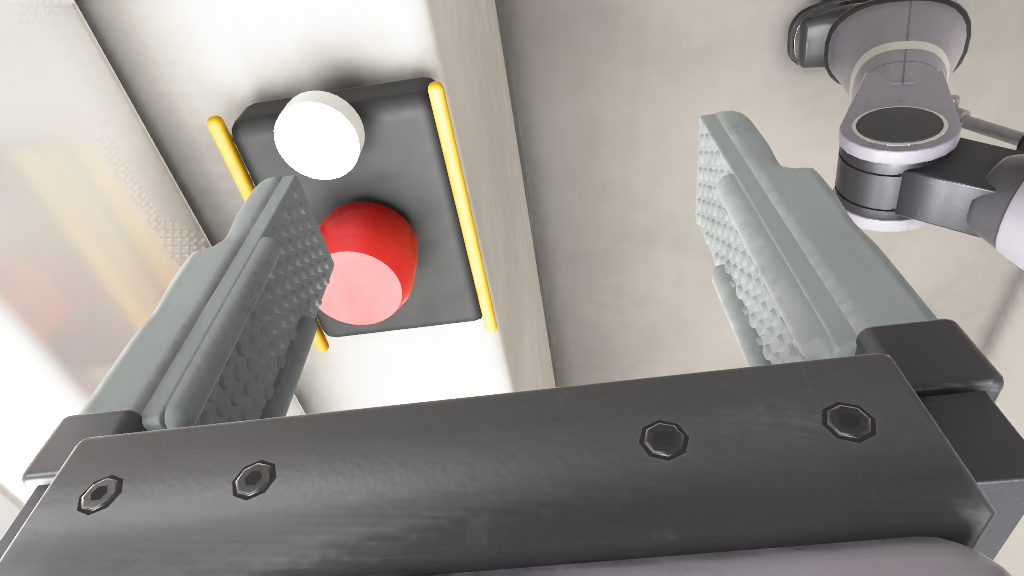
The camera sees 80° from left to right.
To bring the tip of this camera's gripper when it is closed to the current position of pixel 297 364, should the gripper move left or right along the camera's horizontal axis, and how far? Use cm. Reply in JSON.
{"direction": "left", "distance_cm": 4.3}

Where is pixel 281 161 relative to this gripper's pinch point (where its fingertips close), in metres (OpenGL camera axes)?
(-0.107, 0.037, -0.139)

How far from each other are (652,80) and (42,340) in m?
0.97

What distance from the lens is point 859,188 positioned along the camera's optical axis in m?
0.65

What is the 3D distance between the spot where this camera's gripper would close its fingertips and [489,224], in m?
0.28

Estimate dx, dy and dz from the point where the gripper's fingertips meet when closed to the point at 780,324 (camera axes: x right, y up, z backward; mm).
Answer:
(46, -29, 53)

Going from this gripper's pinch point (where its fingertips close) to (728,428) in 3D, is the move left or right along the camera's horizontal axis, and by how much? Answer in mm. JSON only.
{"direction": "right", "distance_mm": 24}

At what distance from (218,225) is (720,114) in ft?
1.00

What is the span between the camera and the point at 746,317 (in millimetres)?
118

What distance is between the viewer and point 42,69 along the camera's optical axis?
0.808 ft

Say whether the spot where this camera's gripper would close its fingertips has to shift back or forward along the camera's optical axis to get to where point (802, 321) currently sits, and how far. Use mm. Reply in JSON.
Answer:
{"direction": "back", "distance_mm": 66}

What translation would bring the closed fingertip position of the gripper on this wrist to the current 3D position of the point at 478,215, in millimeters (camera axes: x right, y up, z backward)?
(-18, 22, -223)

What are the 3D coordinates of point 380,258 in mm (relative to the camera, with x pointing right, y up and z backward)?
(-59, 13, -276)

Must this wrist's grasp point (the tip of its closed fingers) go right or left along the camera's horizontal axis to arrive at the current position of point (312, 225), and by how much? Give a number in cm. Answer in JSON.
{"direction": "left", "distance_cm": 4.7}

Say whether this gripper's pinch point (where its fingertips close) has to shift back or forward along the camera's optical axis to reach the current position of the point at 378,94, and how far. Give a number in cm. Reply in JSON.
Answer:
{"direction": "forward", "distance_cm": 13.0}

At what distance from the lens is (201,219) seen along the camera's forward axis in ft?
1.14

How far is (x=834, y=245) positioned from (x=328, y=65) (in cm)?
26.3

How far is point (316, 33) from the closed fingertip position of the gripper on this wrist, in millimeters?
187

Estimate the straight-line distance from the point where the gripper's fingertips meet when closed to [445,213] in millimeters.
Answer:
162

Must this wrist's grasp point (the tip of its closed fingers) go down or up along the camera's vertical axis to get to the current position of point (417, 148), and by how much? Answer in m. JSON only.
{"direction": "up", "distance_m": 0.043}
